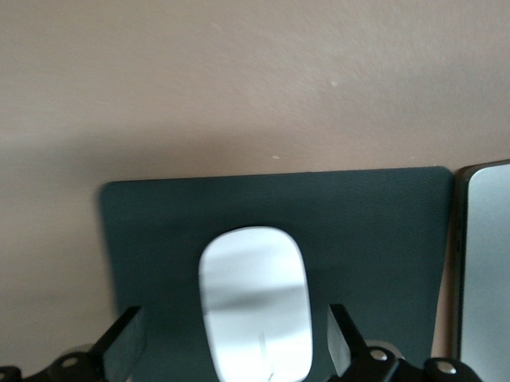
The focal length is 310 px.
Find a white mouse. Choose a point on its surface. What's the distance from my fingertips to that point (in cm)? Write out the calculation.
Where the fingertips would meet: at (238, 311), depth ≈ 16.4 cm
White mouse: at (253, 298), depth ≈ 17.1 cm
Ahead = object depth - fingertip depth = 17.1 - 16.4 = 0.7 cm
Right of the fingertips ≈ 0.8 cm
Down from the fingertips ≈ -0.5 cm
Total distance = √(ahead² + right² + down²) = √(0.7² + 0.8² + (-0.5)²) = 1.2 cm
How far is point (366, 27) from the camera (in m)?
0.160
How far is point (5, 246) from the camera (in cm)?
17.3
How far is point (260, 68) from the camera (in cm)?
16.1
